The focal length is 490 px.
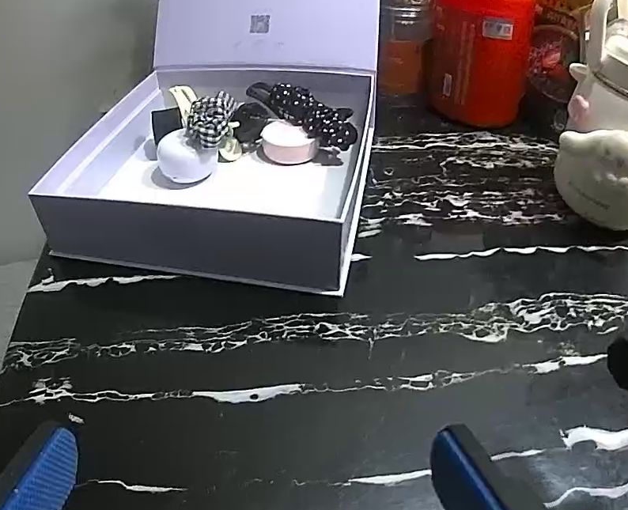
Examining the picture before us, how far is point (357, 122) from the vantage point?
45.8 cm

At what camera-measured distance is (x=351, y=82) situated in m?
0.436

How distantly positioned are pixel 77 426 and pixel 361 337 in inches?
6.84

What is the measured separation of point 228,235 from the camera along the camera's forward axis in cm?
29.2

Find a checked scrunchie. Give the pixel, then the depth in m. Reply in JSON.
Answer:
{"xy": [210, 119], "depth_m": 0.364}

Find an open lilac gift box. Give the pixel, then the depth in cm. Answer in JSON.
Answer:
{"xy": [193, 249], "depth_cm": 30.7}

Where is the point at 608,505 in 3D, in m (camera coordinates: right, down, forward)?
(0.163, 0.128, 0.200)

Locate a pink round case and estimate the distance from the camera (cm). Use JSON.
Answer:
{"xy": [288, 142], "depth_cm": 40.5}

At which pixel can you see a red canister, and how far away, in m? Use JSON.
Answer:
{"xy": [482, 47], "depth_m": 0.418}

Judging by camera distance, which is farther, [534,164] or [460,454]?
[534,164]

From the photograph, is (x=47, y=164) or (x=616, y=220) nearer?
(x=616, y=220)

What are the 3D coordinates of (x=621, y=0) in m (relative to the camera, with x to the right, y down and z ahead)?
(0.238, -0.194, 0.276)

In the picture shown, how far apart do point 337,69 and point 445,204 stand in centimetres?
16.4

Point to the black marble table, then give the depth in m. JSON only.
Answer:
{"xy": [312, 415], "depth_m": 0.247}

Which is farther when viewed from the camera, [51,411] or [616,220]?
[616,220]

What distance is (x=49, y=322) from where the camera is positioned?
0.961 ft

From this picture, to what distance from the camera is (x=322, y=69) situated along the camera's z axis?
1.429 ft

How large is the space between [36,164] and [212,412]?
0.632 m

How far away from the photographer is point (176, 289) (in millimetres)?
315

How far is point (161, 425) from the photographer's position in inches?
9.50

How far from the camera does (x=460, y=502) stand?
0.308ft

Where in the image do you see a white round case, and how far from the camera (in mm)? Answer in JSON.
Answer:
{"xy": [185, 158], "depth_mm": 379}

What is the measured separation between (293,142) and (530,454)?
0.299 meters
